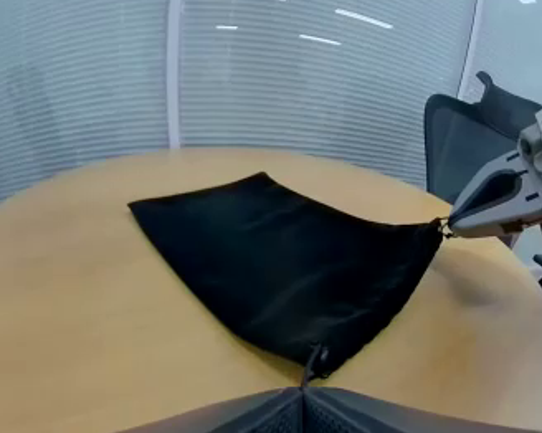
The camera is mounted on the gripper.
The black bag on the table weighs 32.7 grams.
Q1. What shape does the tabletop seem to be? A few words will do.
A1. Rounded, with a curved edge

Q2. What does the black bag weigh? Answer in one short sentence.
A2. The black bag weighs 32.7 grams.

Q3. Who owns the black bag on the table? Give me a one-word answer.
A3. Unknown

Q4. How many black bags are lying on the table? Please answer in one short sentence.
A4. There is one black bag on the table.

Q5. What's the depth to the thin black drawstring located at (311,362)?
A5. 5.0 inches

